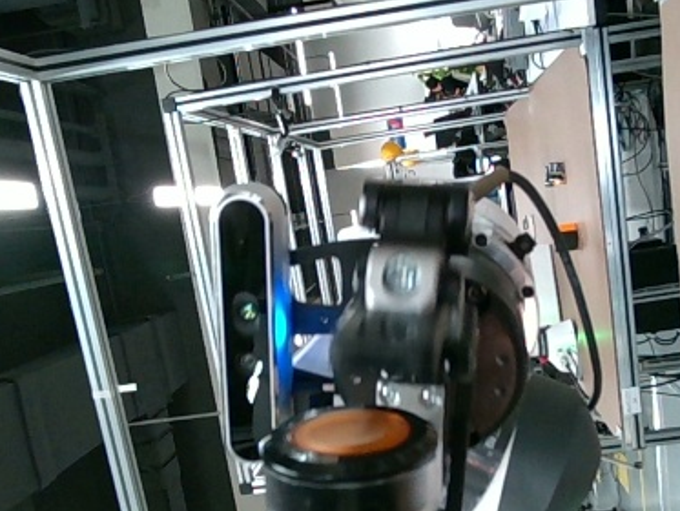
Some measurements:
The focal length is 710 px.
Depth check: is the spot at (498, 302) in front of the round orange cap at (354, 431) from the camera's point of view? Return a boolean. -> false
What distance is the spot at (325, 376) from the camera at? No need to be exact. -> 30 cm
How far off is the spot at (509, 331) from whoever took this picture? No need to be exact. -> 27 cm
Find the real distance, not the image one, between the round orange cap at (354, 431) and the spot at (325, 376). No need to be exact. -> 16 cm
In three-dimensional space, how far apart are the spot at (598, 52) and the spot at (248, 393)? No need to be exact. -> 196 cm
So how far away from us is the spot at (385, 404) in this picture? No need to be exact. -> 25 cm
